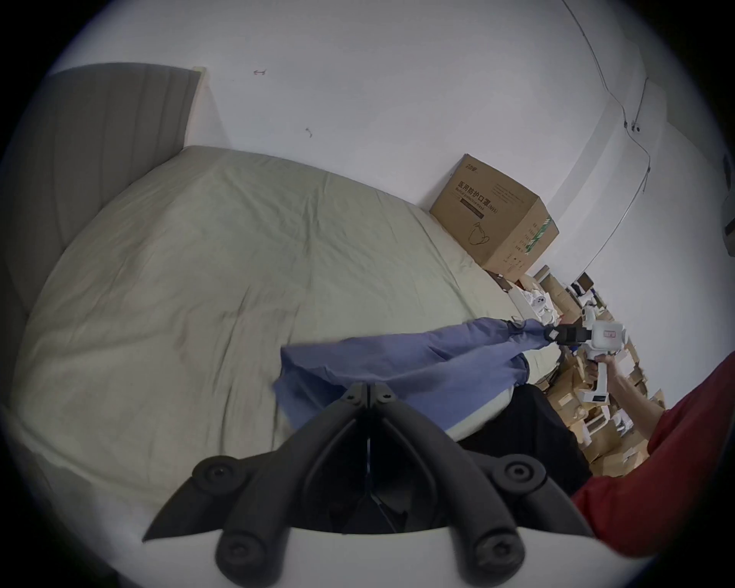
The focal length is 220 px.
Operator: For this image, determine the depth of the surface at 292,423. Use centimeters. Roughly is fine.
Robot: Close to 20 centimetres.
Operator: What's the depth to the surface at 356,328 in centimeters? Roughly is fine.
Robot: Approximately 34 centimetres.
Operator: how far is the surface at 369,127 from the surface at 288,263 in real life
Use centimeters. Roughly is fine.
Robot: Just about 94 centimetres.
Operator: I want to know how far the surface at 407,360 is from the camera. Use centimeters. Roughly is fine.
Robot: Close to 33 centimetres.
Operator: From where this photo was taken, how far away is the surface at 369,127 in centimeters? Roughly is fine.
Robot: I'd say 88 centimetres.
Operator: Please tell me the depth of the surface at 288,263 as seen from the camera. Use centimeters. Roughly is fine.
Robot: Looks like 38 centimetres.
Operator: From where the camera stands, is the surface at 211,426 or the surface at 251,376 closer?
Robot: The surface at 211,426 is in front.
